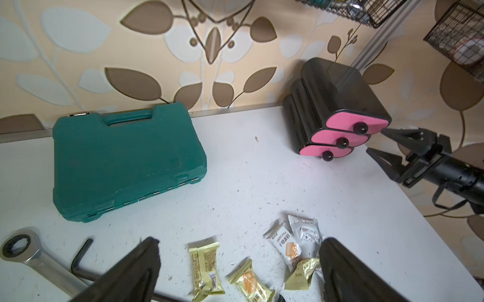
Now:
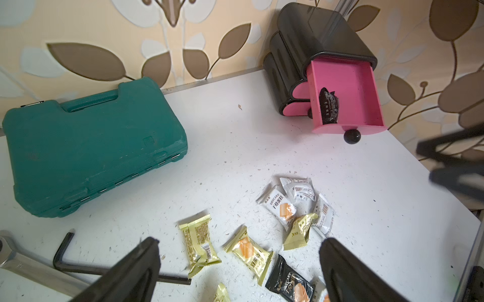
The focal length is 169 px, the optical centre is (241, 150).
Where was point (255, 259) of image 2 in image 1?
[257, 295]
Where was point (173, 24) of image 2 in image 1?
[210, 62]
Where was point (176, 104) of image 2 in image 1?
[199, 128]
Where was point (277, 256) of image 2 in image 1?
[278, 296]
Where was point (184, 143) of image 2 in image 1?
[204, 168]
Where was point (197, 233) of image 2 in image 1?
[205, 260]
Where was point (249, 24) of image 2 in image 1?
[274, 67]
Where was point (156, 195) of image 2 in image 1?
[171, 214]
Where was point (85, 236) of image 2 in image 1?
[102, 244]
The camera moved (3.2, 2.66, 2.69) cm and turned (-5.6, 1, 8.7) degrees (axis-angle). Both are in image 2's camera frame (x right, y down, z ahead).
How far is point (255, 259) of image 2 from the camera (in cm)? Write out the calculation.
Match in image 1: (257, 295)
Lens distortion: small, but non-square pixels can throw off triangulation
Depth by eye ≈ 28.9 cm
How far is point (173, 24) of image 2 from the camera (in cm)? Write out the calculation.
Match in image 1: (210, 62)
Lens distortion: small, but non-square pixels can throw off triangulation
Depth by eye ≈ 35.8 cm
